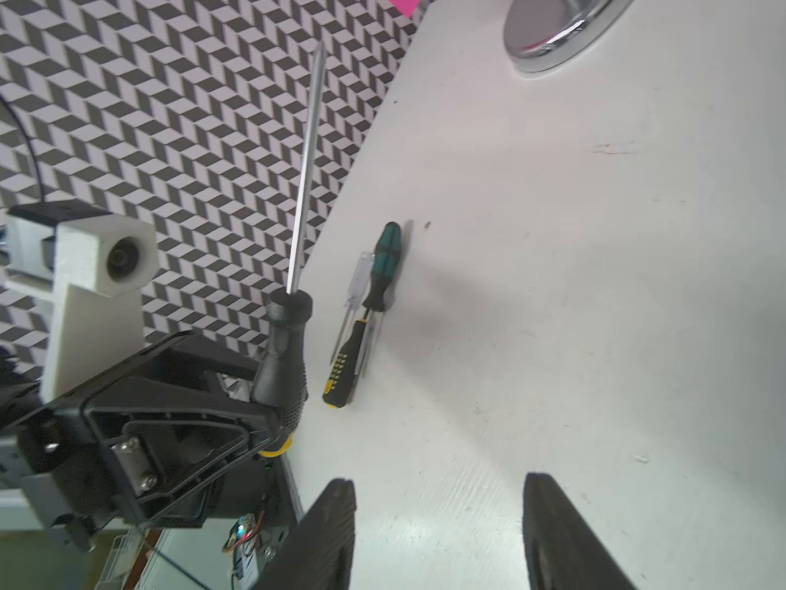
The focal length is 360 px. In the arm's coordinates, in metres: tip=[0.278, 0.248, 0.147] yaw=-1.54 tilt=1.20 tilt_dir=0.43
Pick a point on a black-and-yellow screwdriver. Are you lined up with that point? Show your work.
Black-and-yellow screwdriver: pixel (345, 362)
Going straight down, the gripper lands at: (616, 509)
Error right in the picture: about -0.227 m
Error up in the picture: about 0.125 m
Picture right, in the arm's axes = (cos(yaw), sin(yaw)) = (cos(-1.54), sin(-1.54)) = (0.031, -1.000)
Picture up, in the arm's axes = (-sin(yaw), cos(yaw)) = (1.000, 0.031)
Move = error right * picture right + error up * picture up = -0.227 * (0.031, -1.000) + 0.125 * (1.000, 0.031) = (0.118, 0.231) m
Target = tip + move = (0.278, 0.248) + (0.118, 0.231) = (0.396, 0.479) m
Distance to move = sqrt(0.118^2 + 0.231^2) = 0.259 m
Lined up (within 0.02 m)? 0.259 >= 0.02, so no
